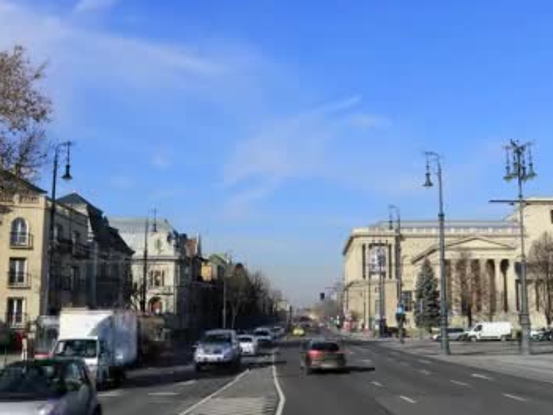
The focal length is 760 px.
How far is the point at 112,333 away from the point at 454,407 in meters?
18.0

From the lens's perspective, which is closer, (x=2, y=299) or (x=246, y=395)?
(x=246, y=395)

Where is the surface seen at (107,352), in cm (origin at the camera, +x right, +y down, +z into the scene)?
(-616, 532, 2823)

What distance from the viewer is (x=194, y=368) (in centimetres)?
3921

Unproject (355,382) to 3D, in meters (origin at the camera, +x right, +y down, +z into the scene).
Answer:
(2.85, 6.33, 27.25)

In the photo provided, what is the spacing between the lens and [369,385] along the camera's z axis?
25.6 meters

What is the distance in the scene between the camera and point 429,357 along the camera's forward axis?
49.1 metres

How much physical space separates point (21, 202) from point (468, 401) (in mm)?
49026

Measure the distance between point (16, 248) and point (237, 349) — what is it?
29.6 meters

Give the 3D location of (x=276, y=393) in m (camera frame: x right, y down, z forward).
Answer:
(0.01, 5.61, 22.88)

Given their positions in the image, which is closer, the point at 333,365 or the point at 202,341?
the point at 333,365

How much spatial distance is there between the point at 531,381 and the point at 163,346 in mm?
31920

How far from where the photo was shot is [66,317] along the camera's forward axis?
32.3 metres

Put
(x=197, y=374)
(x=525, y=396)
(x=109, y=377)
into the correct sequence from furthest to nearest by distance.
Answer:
(x=197, y=374) > (x=109, y=377) > (x=525, y=396)

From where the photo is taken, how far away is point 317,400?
67.6 ft

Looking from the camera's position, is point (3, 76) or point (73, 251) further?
point (73, 251)

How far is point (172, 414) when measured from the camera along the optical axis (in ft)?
57.7

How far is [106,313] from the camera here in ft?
106

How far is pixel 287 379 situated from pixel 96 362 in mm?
7355

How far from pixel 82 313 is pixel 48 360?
20044 mm

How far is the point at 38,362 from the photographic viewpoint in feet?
42.0

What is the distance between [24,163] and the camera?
33.6m

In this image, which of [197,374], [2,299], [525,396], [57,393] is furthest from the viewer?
[2,299]
